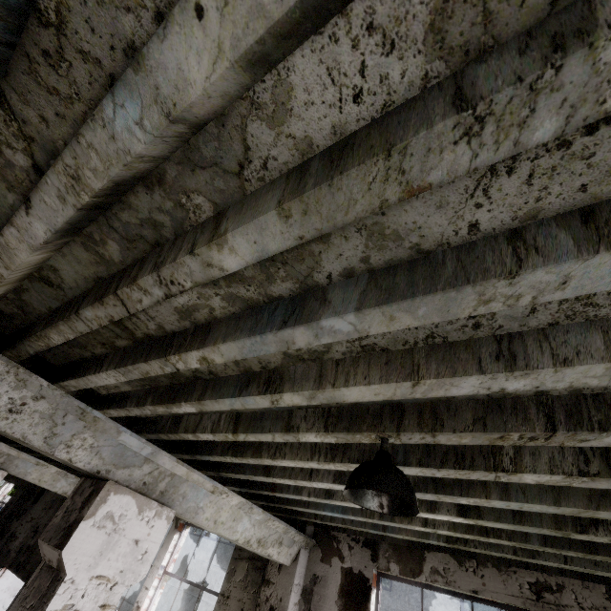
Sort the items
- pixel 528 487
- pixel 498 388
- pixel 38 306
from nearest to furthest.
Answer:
pixel 498 388
pixel 528 487
pixel 38 306

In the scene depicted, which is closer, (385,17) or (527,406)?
(385,17)

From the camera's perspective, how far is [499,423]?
64.2 inches

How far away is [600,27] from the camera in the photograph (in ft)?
1.97

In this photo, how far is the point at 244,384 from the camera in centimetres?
219

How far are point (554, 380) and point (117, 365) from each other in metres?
2.74

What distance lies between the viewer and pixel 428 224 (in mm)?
1104

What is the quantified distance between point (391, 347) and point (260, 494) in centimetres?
409

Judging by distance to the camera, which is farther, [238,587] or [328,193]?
[238,587]

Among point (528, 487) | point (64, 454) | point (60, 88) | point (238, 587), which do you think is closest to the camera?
point (60, 88)

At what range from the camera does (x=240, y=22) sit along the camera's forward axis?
28.0 inches

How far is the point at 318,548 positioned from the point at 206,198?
5.35m

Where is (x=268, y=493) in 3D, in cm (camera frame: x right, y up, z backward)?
(-48, -246, -400)

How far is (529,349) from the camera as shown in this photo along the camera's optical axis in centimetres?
128

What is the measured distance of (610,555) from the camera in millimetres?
2457

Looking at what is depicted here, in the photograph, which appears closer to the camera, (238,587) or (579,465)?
(579,465)

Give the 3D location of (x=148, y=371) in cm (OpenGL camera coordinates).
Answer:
(-116, -49, -226)

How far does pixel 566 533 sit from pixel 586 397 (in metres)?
1.68

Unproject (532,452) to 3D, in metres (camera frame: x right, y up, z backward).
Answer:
(1.40, -0.90, -1.88)

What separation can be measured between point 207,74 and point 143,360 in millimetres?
1920

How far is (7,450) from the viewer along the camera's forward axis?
6.45 m

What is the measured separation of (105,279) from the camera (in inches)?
73.2

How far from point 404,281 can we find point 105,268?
1672mm
